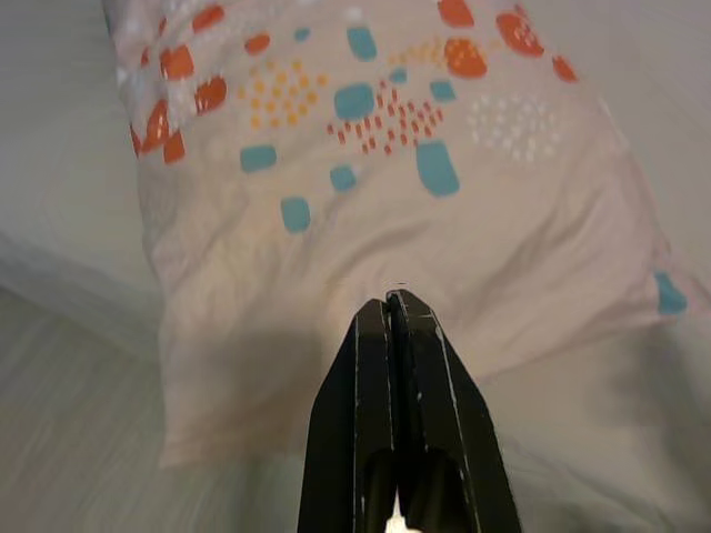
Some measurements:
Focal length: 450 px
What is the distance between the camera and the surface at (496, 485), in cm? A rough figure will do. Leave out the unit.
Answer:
6
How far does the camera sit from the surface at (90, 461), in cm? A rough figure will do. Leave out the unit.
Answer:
80
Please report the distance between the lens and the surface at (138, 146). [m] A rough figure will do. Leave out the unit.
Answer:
0.35
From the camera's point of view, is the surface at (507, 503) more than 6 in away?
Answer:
no
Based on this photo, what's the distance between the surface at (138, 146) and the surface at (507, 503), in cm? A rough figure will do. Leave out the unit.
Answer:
37
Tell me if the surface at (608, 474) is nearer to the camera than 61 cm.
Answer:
yes
